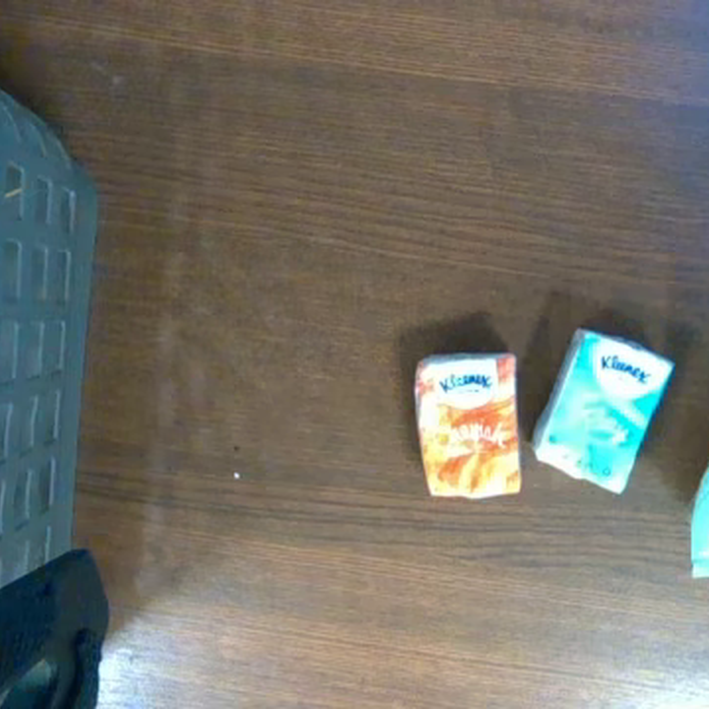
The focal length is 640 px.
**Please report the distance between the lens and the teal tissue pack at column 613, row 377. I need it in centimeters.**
33.8

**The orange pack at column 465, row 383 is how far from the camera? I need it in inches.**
13.6

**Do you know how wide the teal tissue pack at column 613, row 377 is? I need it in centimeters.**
5.3

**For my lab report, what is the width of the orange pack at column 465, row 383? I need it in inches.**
2.1

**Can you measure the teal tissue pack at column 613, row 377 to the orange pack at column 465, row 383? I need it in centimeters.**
7.8

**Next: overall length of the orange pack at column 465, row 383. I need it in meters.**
0.078

